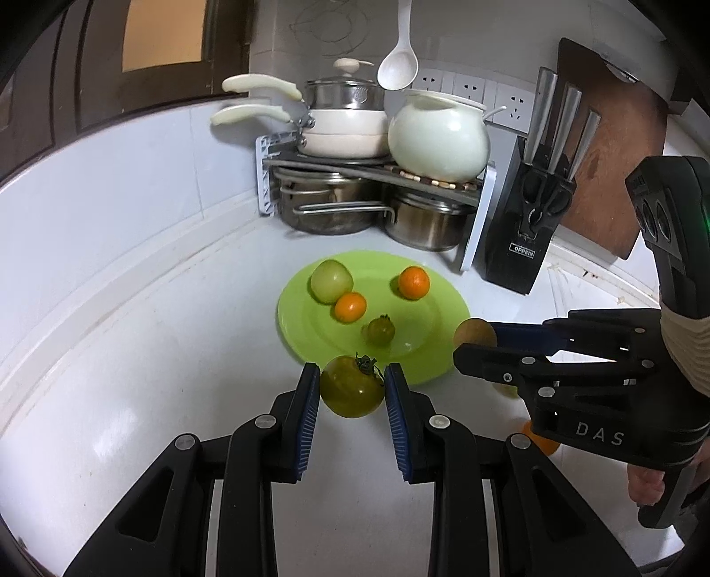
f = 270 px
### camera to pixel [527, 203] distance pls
29.8 cm

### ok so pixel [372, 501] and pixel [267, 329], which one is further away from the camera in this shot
Pixel [267, 329]

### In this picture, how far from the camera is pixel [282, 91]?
32.6 cm

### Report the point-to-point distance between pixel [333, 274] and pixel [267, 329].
9.6 cm

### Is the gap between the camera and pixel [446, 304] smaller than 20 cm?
No

